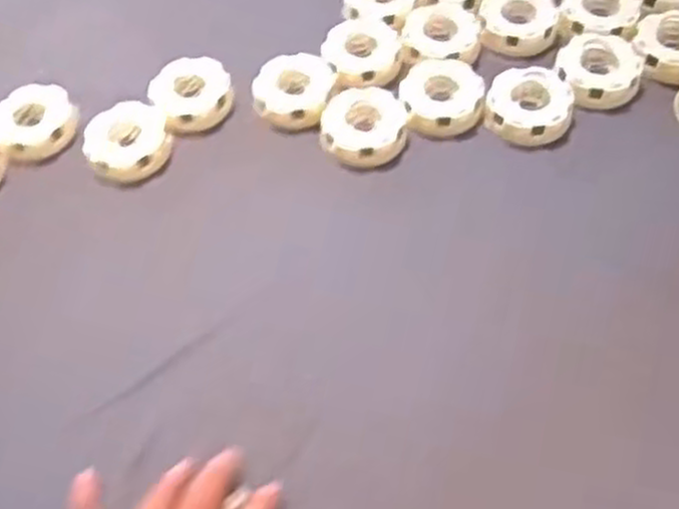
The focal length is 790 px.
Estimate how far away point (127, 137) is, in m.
0.627
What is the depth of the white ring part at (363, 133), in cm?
62.7
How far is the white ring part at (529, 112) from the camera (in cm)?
61.7
